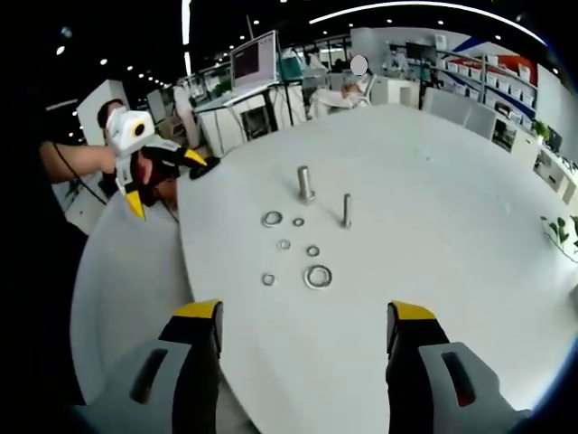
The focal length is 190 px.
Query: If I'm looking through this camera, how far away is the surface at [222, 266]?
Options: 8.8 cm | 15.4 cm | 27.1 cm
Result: 27.1 cm
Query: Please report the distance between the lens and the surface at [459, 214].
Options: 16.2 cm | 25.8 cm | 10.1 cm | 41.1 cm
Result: 25.8 cm
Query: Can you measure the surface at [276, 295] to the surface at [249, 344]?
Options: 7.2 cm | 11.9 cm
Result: 7.2 cm
